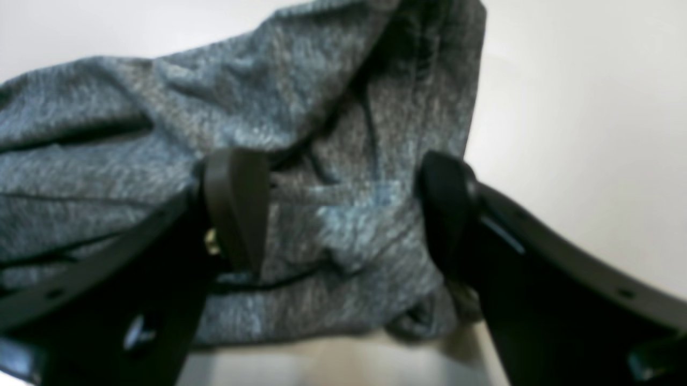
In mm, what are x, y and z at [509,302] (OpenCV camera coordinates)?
(38, 25, 67)

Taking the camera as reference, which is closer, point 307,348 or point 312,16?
point 312,16

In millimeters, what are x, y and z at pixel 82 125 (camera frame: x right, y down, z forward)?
(-86, -22, 96)

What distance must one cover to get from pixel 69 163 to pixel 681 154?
22.2 cm

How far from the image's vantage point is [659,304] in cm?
4.6

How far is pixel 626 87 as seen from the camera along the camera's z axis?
120 mm

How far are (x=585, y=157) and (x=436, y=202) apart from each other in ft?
0.27

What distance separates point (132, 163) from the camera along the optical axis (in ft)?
0.30

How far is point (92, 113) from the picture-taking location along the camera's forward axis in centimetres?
9.6

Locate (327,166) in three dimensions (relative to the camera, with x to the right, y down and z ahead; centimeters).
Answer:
(-0.6, -0.9, 10.2)

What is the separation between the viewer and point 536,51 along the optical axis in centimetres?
12.6

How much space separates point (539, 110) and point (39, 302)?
160 mm

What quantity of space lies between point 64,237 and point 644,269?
0.20 metres

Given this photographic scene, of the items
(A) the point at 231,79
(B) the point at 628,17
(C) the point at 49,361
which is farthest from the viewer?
(B) the point at 628,17

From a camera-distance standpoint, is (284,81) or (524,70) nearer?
(284,81)

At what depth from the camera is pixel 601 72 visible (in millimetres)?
122

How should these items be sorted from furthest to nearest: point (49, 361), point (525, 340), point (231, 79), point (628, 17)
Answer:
1. point (628, 17)
2. point (231, 79)
3. point (525, 340)
4. point (49, 361)

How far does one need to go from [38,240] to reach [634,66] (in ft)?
0.76

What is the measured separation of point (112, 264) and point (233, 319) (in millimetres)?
48

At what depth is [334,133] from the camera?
0.10 meters

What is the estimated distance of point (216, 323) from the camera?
0.312 ft

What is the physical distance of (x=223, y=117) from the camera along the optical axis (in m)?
0.10
